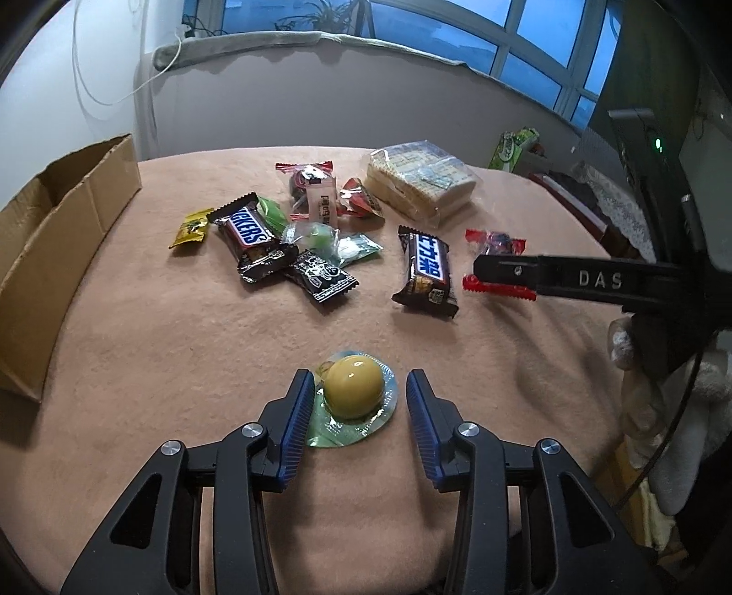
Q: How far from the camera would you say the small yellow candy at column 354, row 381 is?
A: 11 cm
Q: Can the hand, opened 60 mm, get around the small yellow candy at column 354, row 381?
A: Yes
